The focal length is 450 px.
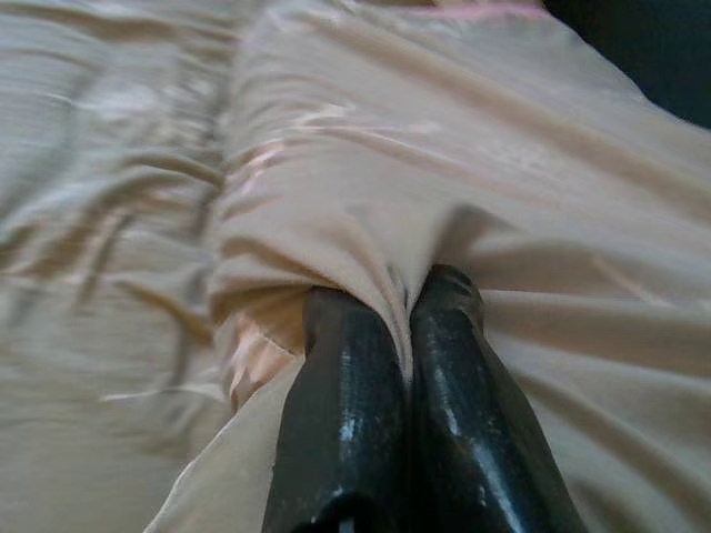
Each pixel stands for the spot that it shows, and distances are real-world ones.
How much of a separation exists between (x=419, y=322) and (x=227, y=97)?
500mm

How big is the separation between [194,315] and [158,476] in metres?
0.12

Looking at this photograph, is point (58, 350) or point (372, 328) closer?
point (372, 328)

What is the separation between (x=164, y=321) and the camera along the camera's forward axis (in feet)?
1.14

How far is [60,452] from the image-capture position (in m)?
0.29

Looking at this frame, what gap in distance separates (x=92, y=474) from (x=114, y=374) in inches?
2.56

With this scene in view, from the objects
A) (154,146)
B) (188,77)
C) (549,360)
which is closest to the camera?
(549,360)

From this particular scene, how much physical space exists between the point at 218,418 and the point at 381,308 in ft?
0.93

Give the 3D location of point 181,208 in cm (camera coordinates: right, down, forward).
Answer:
(-16.1, -5.2, 41.0)

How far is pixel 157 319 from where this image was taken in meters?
0.35

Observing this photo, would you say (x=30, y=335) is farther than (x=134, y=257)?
No

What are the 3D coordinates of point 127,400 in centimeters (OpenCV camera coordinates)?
(-16.2, 9.4, 31.4)

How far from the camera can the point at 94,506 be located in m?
0.28

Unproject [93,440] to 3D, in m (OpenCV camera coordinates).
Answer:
(-0.176, 0.115, 0.298)

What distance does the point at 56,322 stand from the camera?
0.33 m

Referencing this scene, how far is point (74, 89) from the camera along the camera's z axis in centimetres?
46.2

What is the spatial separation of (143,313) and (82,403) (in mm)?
73

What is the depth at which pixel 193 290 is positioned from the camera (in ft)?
1.20

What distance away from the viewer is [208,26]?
0.55 metres

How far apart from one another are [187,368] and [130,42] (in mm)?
400

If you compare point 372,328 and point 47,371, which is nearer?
point 372,328

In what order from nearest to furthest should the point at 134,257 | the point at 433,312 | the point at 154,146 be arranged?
1. the point at 433,312
2. the point at 134,257
3. the point at 154,146

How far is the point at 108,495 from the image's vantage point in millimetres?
284
